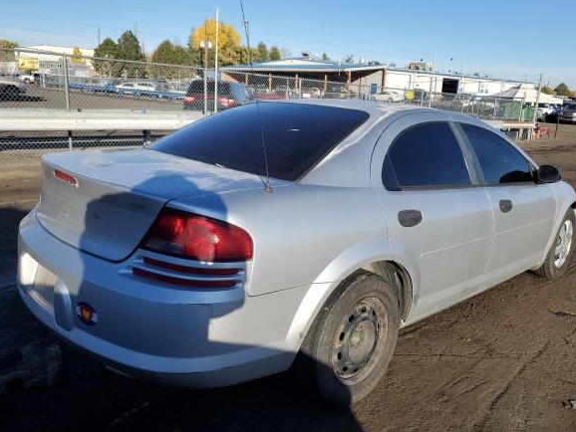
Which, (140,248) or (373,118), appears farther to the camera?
(373,118)

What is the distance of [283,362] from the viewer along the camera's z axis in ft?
8.25

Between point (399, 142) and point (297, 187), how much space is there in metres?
0.92

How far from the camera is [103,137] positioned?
12601 millimetres

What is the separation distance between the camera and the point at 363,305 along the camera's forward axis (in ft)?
9.31

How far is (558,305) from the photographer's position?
14.9 feet

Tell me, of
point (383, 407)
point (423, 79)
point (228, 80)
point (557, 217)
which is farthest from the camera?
point (423, 79)

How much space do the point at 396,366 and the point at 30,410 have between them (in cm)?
213

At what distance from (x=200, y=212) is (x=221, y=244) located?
0.16 m

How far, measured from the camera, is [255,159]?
301 centimetres

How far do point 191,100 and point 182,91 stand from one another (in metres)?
0.34

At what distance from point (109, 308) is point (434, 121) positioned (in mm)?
2420

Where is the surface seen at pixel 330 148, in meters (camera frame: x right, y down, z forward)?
(0.24, -0.38, 2.96)

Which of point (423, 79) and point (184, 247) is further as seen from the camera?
point (423, 79)

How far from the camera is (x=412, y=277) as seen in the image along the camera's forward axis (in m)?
3.11

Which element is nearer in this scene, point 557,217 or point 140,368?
point 140,368

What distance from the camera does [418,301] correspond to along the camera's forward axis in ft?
10.8

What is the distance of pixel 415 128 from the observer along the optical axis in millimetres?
3376

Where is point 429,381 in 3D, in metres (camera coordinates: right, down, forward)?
(0.87, 1.02, 3.21)

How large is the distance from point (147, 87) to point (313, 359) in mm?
10795

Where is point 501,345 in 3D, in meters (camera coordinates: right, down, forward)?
(1.53, 0.93, 3.73)

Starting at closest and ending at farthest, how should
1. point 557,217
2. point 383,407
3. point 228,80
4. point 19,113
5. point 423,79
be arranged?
point 383,407, point 557,217, point 19,113, point 228,80, point 423,79

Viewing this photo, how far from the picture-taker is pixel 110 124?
9.60m
